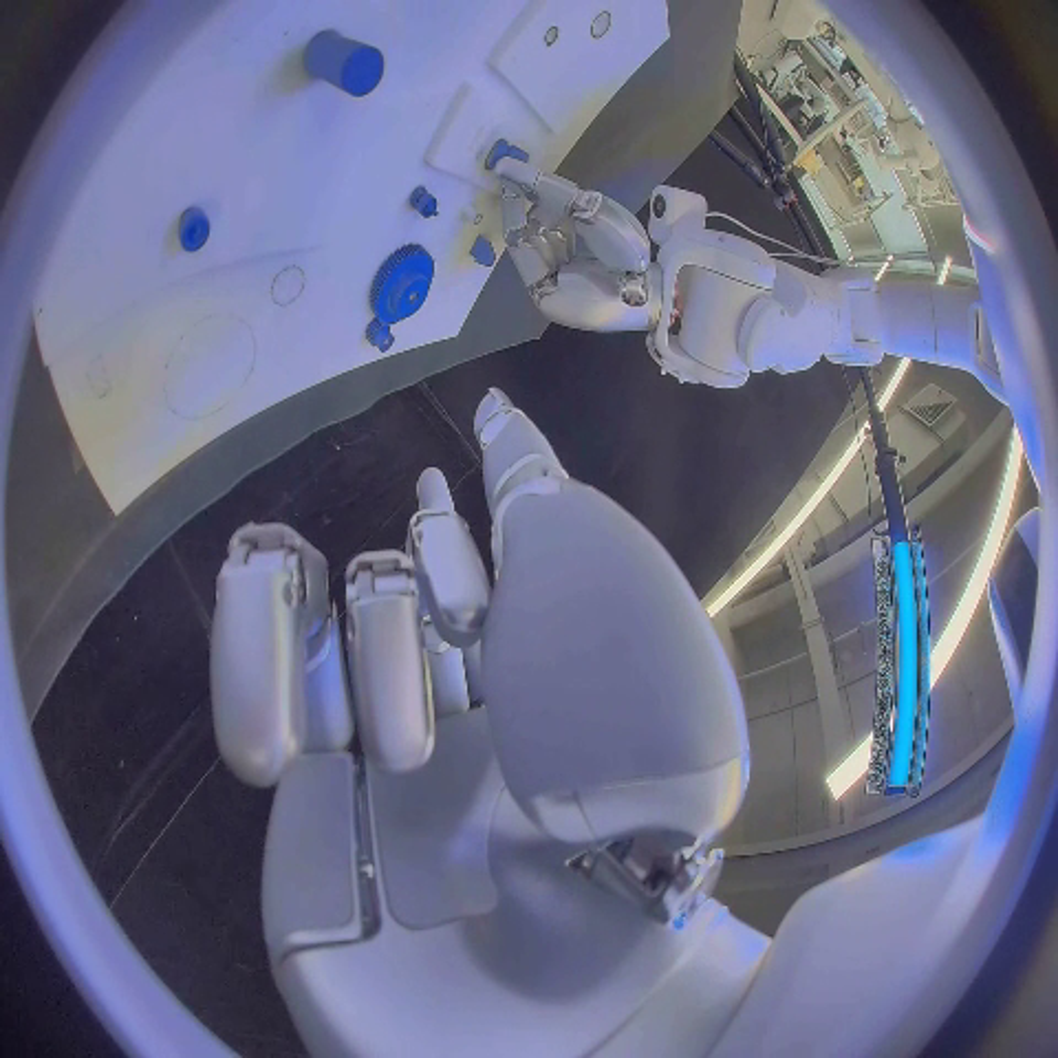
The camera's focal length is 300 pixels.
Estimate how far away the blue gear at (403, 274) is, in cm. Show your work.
Real size ≈ 5.5 cm
Edges: (388, 322), (414, 244)
Size in the image = √((414 - 388)² + (322 - 244)²) = 82 px
Depth = focal length · real size / size in the image = 300 · 5.5 / 82 = 20.1 cm
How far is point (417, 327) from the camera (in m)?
0.284
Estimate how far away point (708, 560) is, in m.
1.059
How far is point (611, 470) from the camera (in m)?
1.020
